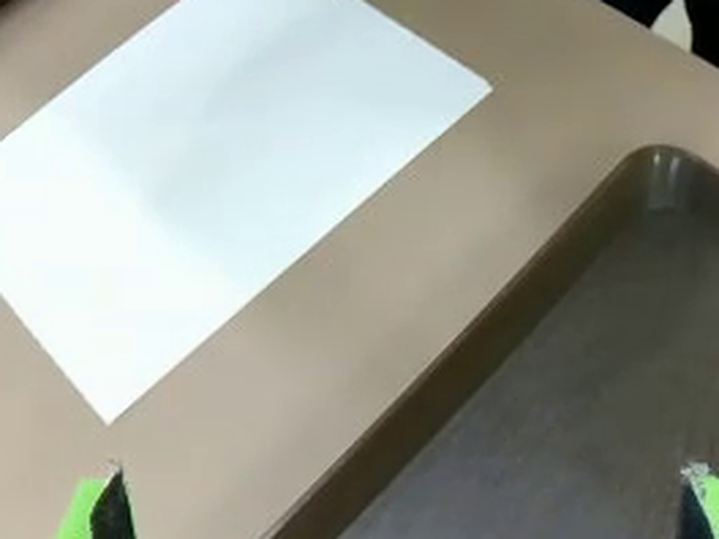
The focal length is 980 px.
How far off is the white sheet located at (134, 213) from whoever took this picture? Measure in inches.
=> 22.3 in
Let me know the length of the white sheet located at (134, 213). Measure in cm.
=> 29.7 cm
